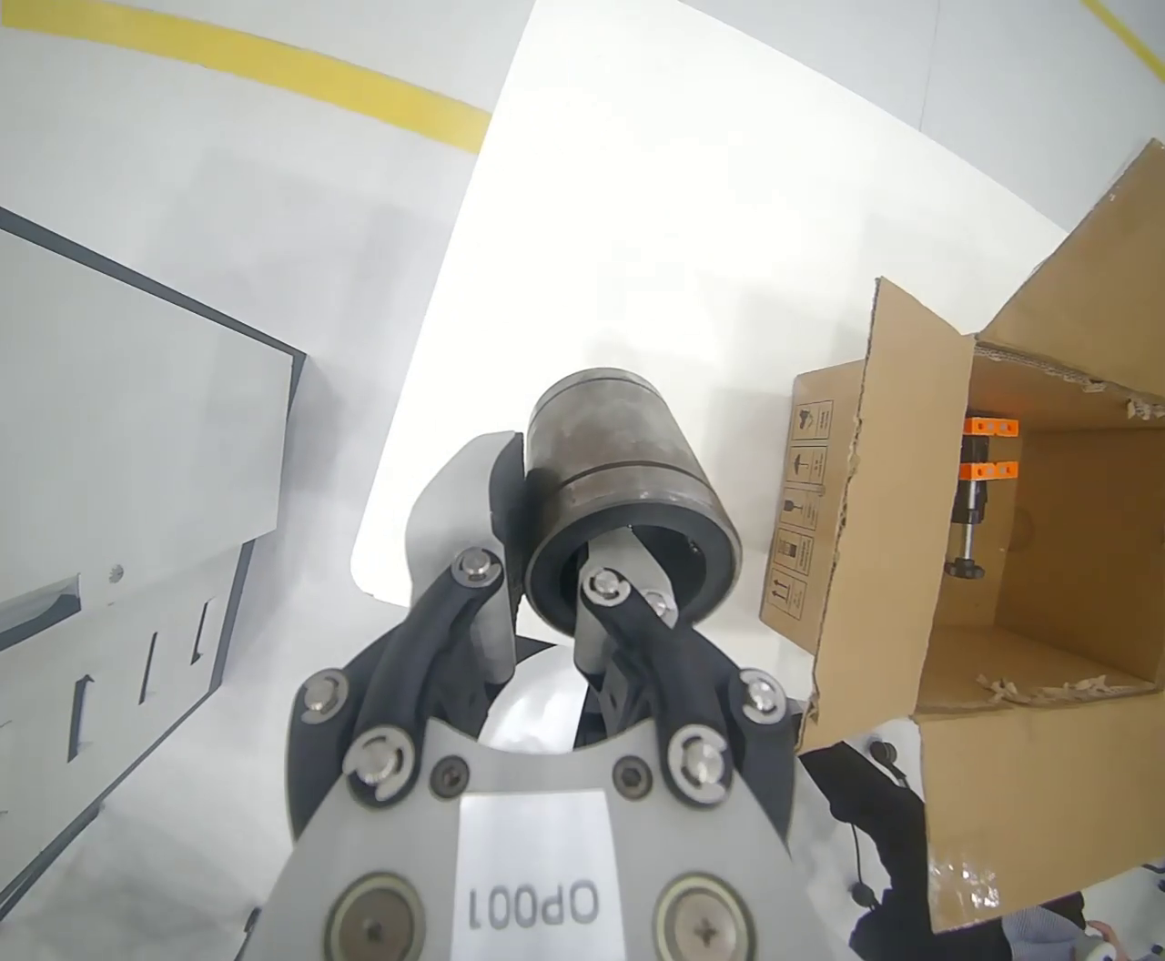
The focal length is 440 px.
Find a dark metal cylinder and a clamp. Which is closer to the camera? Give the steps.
Dark metal cylinder: at (620, 456), depth: about 10.9 cm
Clamp: at (977, 475), depth: about 38.2 cm
Comparison: 10.9 < 38.2
Closer to the camera: dark metal cylinder
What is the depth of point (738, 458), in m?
0.402
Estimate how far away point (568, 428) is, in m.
0.125
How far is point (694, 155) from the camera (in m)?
0.378
